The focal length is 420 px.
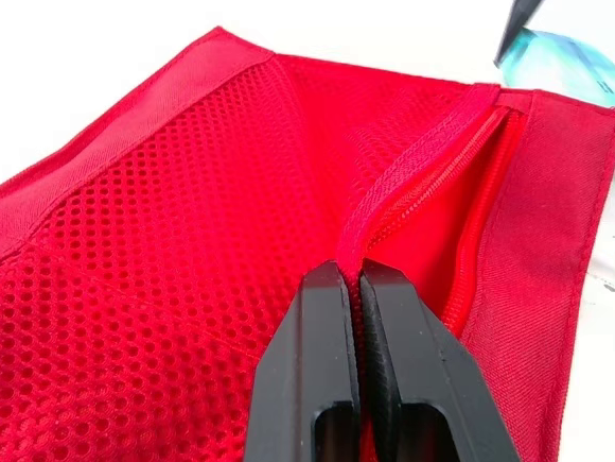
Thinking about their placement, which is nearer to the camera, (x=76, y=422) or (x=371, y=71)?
(x=76, y=422)

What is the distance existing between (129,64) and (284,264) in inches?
5.76

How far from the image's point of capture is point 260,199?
0.128 meters

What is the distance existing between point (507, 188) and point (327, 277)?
0.077 metres

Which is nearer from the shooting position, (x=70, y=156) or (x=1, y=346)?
(x=1, y=346)

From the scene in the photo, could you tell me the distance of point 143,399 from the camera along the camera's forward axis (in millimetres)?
90

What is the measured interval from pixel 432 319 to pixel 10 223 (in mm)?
122

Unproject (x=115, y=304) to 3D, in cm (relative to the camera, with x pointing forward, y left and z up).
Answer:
(10.3, 4.8, -1.8)

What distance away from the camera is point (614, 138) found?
0.472ft

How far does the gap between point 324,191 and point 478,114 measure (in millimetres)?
54

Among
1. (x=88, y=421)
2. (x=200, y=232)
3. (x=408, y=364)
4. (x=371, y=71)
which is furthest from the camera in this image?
(x=371, y=71)

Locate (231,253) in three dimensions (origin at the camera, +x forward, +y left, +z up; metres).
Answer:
(0.115, 0.021, -0.006)

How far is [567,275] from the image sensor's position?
117 mm

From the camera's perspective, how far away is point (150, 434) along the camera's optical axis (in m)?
0.086

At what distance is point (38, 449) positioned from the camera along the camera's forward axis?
0.273ft

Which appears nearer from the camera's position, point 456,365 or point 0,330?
point 456,365

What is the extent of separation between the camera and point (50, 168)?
0.146 m

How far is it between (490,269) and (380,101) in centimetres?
7.6

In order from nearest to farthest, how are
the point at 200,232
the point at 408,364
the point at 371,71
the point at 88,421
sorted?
the point at 408,364, the point at 88,421, the point at 200,232, the point at 371,71

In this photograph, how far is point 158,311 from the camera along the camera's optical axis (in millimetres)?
102

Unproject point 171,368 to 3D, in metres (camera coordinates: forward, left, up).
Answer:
(0.094, 0.031, -0.031)

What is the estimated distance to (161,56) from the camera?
206mm

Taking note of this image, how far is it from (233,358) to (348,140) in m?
0.081
